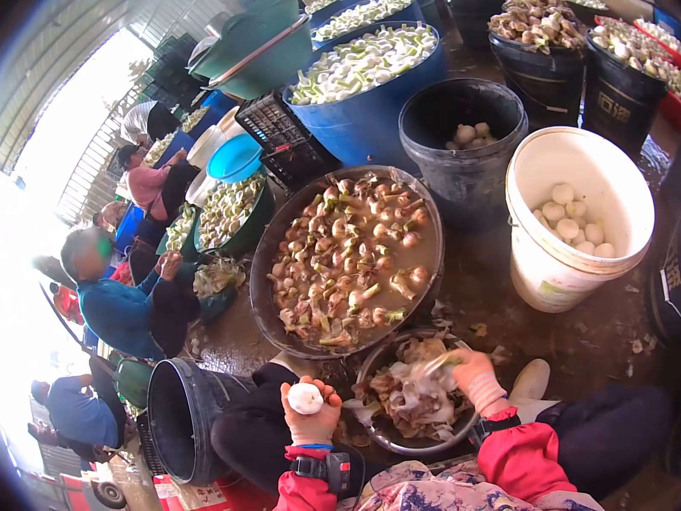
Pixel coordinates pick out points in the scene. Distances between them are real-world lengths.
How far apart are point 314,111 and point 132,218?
2.179 metres

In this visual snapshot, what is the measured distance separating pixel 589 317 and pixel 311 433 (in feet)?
2.441

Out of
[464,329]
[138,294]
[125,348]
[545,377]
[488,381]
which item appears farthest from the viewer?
[125,348]

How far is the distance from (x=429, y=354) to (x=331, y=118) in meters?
0.699

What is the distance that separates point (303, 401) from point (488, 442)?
11.95 inches

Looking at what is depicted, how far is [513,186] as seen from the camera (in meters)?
0.366

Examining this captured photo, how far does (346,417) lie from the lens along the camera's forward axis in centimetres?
69.8

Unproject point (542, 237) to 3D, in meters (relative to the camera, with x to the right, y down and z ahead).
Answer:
(0.310, -0.031, 0.319)

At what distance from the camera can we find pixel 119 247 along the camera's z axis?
181.6 centimetres

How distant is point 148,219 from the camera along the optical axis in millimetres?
1863

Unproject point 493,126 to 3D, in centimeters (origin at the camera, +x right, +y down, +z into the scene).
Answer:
(43.9, -38.3, 61.0)

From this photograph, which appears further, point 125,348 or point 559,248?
point 125,348

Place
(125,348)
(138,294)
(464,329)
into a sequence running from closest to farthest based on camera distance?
(464,329) < (138,294) < (125,348)

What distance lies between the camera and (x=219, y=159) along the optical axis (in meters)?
1.275

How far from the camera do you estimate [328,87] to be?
0.721 m

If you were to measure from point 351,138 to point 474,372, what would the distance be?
0.741 metres

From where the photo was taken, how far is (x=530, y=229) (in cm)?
33.6

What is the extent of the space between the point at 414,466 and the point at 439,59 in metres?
1.024

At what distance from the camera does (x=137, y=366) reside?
116.6 cm

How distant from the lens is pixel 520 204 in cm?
35.0

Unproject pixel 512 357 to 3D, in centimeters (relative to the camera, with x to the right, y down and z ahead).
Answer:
(44.2, 26.5, 54.1)

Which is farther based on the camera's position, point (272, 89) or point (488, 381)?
point (272, 89)

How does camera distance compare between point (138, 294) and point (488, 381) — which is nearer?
point (488, 381)
